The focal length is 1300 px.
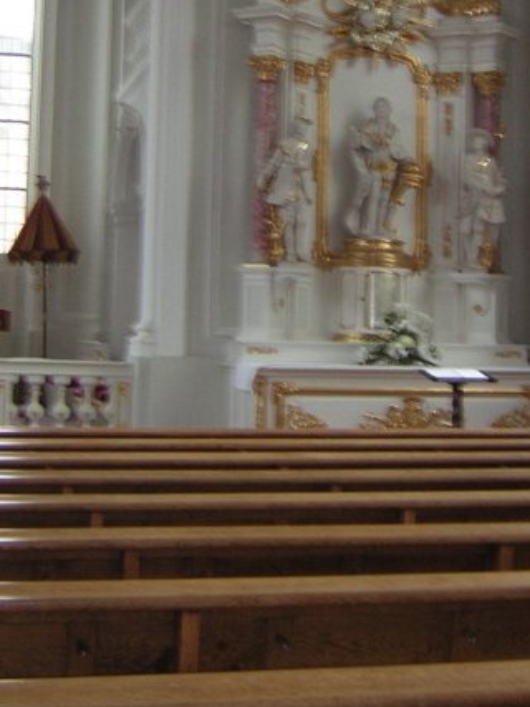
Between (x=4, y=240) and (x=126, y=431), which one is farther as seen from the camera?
(x=4, y=240)

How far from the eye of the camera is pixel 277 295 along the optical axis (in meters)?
9.60

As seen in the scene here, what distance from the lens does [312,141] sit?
9.82 m

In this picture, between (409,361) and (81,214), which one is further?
(81,214)

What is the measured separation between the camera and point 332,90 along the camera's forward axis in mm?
9938

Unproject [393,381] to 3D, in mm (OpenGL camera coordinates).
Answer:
(895, -194, -9075)

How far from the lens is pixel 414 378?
9130 mm

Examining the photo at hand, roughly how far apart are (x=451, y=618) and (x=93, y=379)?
286 inches

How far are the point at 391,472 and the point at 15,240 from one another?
9.43 meters

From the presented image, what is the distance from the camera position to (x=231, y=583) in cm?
251

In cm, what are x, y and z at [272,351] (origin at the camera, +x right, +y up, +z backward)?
(5, 1, -936)

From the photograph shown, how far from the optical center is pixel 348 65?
32.8 ft

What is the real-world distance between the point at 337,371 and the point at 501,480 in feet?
15.4

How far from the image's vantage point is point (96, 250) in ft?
47.1

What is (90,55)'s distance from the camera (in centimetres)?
1454

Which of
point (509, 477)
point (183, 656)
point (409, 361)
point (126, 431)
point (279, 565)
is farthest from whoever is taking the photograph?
point (409, 361)

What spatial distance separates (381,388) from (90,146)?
6.63 m

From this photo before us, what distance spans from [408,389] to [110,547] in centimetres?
633

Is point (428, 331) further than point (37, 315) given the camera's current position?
No

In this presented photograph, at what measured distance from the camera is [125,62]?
13026 mm

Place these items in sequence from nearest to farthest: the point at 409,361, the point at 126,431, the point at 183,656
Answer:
the point at 183,656
the point at 126,431
the point at 409,361

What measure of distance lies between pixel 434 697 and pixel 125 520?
1989mm

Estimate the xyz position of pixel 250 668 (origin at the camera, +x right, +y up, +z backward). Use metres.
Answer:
(-0.03, -0.60, -2.57)
